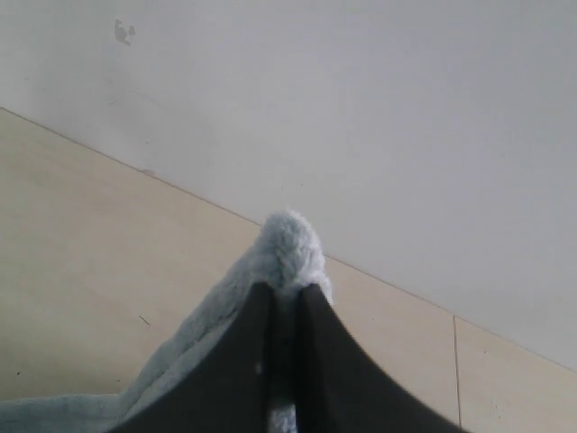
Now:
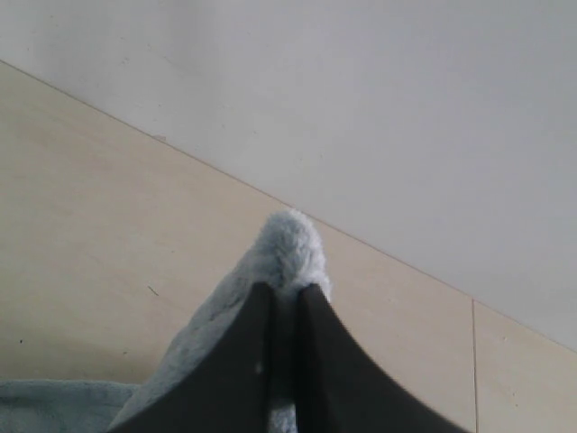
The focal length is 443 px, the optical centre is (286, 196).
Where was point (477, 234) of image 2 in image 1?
[452, 252]
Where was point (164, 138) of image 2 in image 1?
[153, 172]
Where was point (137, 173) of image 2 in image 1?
[127, 207]
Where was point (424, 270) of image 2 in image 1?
[406, 288]
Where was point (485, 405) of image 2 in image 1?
[468, 418]
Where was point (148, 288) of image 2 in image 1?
[139, 317]
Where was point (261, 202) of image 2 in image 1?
[247, 230]
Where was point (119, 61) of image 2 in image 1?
[108, 103]
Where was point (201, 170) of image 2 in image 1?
[189, 201]
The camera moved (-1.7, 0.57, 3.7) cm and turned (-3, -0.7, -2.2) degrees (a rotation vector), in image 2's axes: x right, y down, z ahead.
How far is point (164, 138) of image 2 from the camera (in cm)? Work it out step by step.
In image 1: (153, 172)
Lens distortion: small
With the camera's turn undone = (153, 172) rotated by (3, 0.7, 2.2) degrees = (160, 144)
Disparity in y = 144 − 138 = 6 px, too small to triangulate
Depth by eye ≈ 72.0 cm
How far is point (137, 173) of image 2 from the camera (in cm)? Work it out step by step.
In image 1: (127, 207)
Lens distortion: small
With the camera's turn undone = (127, 207) rotated by (3, 0.7, 2.2) degrees = (133, 178)
Disparity in y = 178 − 173 = 5 px, too small to triangulate
Depth by eye ≈ 66.4 cm
